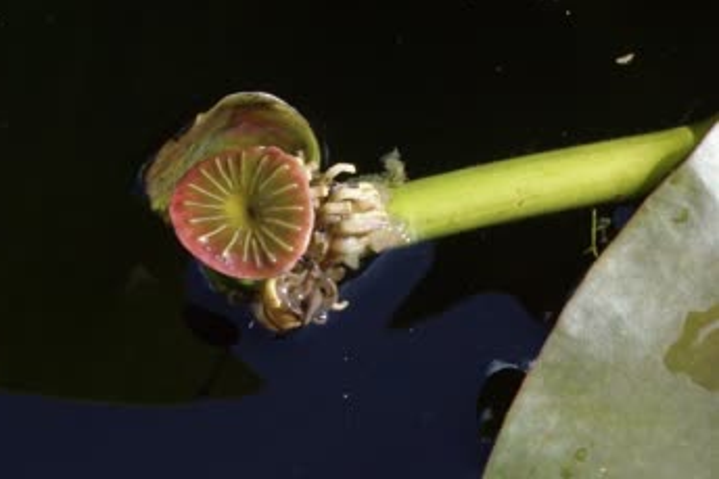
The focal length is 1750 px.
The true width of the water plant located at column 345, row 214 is 2.2 cm.
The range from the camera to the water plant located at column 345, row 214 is 18.3 cm.
